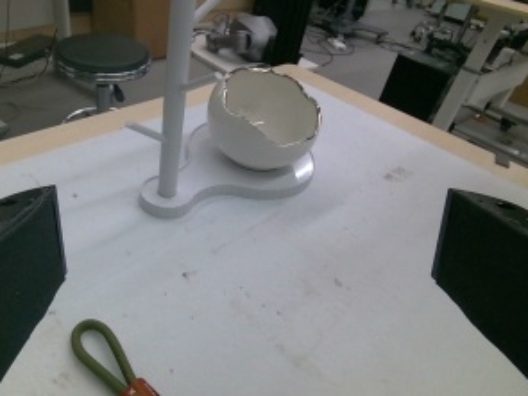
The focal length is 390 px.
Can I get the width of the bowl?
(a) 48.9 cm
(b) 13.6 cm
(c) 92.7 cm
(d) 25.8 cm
(b)
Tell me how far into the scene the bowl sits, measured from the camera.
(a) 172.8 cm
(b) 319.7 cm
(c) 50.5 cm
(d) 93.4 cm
(c)
